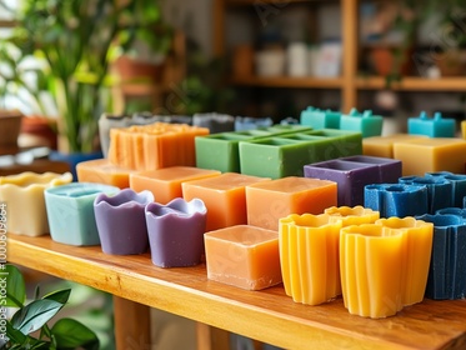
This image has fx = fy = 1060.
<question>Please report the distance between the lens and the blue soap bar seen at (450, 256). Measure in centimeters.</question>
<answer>90.4 cm</answer>
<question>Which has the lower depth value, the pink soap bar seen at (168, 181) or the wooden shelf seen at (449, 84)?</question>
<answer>the pink soap bar</answer>
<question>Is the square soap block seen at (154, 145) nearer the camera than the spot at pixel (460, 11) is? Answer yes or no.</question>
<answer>yes</answer>
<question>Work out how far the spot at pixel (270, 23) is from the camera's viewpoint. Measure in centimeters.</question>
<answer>286.7 cm</answer>
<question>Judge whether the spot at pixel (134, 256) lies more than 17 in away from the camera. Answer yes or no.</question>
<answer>yes</answer>
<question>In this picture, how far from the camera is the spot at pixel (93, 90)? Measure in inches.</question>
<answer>88.4 in</answer>
